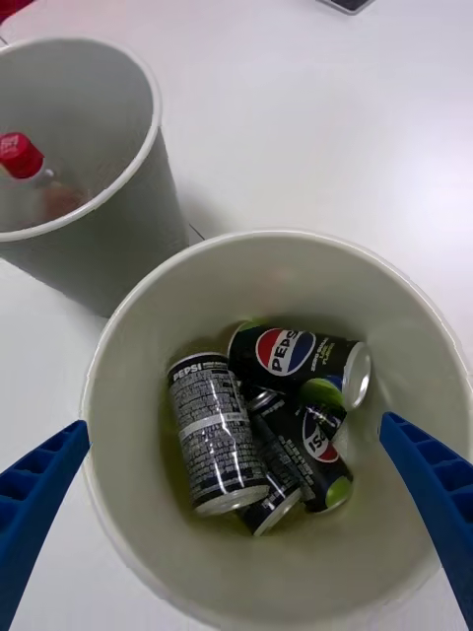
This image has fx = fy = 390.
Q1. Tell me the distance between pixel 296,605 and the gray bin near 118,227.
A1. 0.272 m

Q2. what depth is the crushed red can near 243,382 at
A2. crushed red can not found

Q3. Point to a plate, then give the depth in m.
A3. not in the image

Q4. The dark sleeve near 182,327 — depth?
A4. not visible

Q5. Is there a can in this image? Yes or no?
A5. yes

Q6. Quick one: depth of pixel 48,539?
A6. 0.392 m

